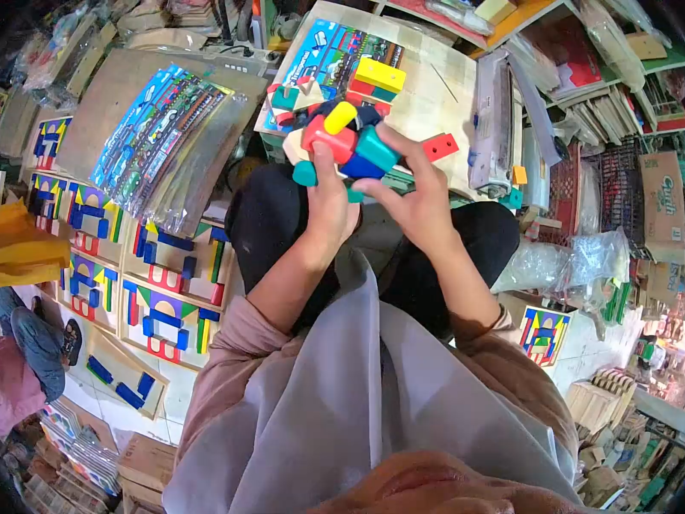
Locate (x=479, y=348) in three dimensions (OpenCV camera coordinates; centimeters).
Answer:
(18.2, 12.2, 30.3)

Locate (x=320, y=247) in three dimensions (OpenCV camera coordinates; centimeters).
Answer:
(-2.5, -1.1, 29.9)

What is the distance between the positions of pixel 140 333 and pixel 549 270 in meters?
1.304

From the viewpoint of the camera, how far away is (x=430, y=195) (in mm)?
245

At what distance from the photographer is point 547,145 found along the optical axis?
0.319m

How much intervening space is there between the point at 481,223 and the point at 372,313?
26.1 centimetres

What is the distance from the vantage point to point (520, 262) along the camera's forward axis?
65.4cm

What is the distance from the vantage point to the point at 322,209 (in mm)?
280

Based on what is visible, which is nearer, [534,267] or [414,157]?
[414,157]

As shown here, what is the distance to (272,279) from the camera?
0.317 meters

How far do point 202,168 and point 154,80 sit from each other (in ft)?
0.937

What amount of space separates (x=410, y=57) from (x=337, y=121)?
41.7 cm

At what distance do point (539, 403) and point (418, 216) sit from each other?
238mm

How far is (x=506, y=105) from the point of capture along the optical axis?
42.6 cm

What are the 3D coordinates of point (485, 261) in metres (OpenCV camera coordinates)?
(0.252, 0.008, 0.416)

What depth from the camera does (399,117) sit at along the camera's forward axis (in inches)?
18.19

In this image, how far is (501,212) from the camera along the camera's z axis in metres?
0.391

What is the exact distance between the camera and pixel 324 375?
0.233m

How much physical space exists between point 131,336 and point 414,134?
3.383 feet
